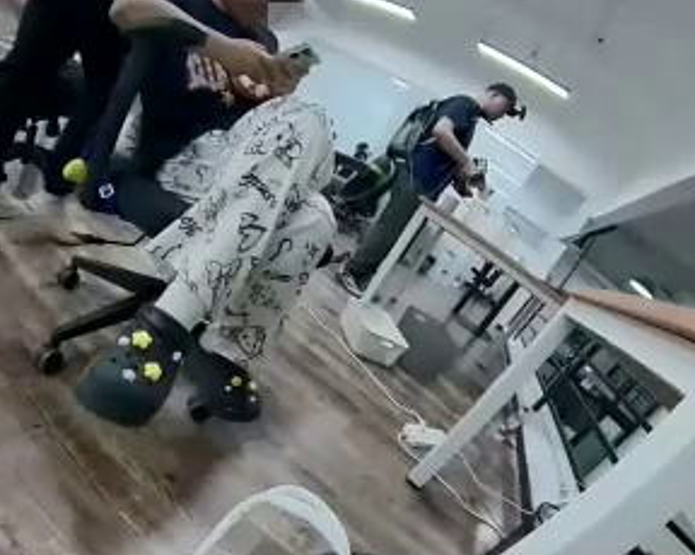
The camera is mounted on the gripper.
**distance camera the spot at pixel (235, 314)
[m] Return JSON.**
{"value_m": 0.664}

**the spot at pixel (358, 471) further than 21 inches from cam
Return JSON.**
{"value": true}

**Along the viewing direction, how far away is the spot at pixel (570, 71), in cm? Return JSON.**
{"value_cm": 437.2}

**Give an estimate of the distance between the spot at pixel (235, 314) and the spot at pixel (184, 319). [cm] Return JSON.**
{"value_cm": 20.8}

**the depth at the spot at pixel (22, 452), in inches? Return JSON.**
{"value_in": 18.3}

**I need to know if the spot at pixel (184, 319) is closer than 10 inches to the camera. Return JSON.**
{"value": false}

